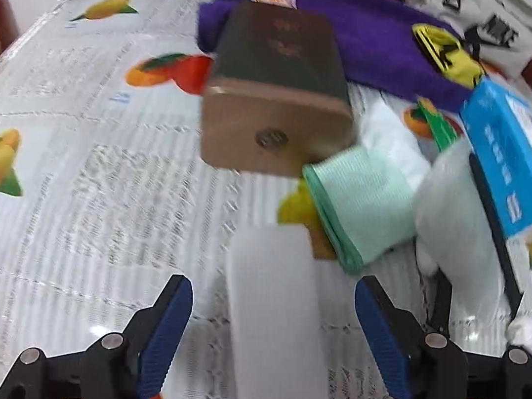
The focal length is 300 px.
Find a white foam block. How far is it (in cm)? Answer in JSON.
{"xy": [274, 308], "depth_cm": 10.2}
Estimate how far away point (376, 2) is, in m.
0.353
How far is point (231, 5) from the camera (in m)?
0.201
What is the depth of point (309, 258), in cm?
11.3
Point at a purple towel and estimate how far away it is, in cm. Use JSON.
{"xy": [381, 54], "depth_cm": 23.6}
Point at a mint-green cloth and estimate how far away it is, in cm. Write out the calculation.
Location: (362, 197)
Opposite edges: (345, 150), (385, 251)
Apparent size = sqrt((385 - 345)^2 + (251 - 150)^2) = 109 px
Actual size: about 6.4 cm
Distance = focal length * actual size / apparent size = 300 * 6.4 / 109 = 17.6 cm
